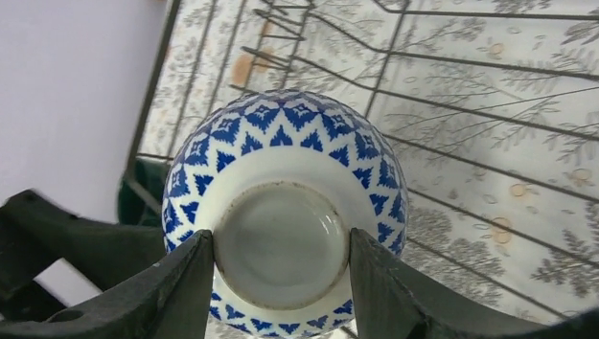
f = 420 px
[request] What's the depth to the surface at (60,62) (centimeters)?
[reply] About 66.0 cm
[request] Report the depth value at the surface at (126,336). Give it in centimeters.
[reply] About 6.6 cm
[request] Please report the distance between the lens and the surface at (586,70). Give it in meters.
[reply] About 0.246 m
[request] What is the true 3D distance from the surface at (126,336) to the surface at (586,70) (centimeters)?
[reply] About 27.7 cm
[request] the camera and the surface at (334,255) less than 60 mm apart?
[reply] Nope
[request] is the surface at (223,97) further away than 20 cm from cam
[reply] Yep
